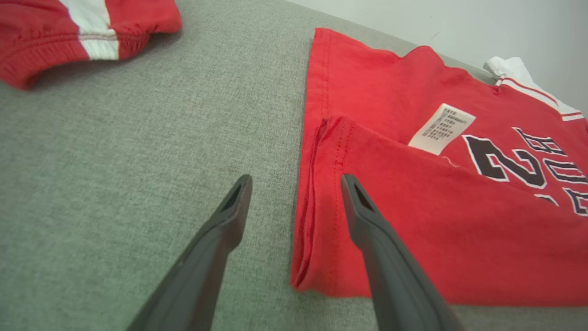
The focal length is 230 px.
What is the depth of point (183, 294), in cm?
5.7
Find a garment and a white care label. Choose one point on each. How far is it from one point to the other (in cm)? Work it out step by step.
Garment: pixel (483, 203), depth ≈ 13.7 cm
White care label: pixel (450, 121), depth ≈ 13.0 cm
Offset in the image plane ≈ 5.8 cm
Depth offset = 13.7 − 13.0 = 0.7 cm
Total distance = √(offset in the image plane² + depth offset²) = √(5.8² + 0.7²) = 5.8 cm
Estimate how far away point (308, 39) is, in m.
0.230
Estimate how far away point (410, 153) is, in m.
0.140
